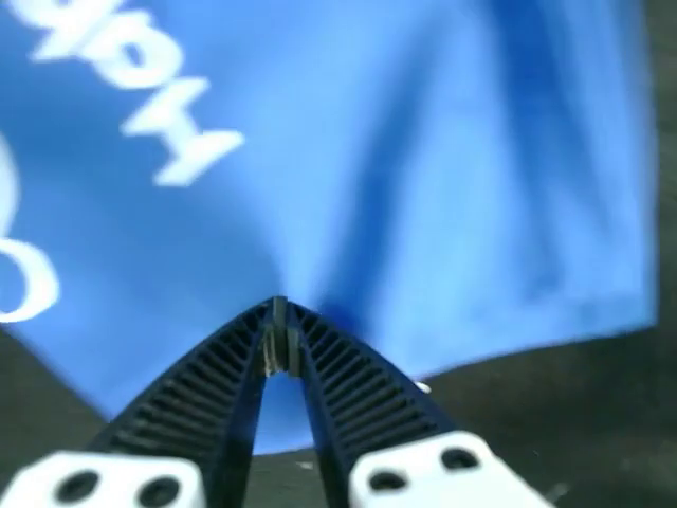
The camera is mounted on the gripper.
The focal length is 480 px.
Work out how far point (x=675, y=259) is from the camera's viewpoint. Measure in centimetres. Roughly 15.2 cm from the viewpoint.
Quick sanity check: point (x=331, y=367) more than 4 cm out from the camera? yes
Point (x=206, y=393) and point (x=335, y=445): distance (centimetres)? Somewhere around 2.8 cm.
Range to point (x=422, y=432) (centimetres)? 8.5 cm, roughly.
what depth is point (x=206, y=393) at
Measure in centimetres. About 9.3 cm from the camera.
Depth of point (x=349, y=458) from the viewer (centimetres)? Looks like 8.0 cm.
